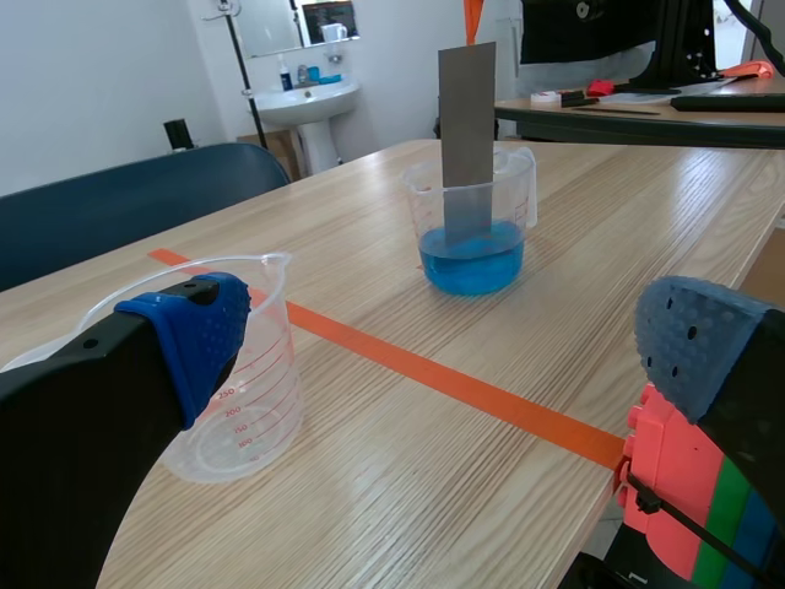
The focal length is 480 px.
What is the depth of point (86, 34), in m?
1.960
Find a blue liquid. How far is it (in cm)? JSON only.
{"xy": [481, 264], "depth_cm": 33.9}
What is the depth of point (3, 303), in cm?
48.3
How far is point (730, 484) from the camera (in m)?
0.165
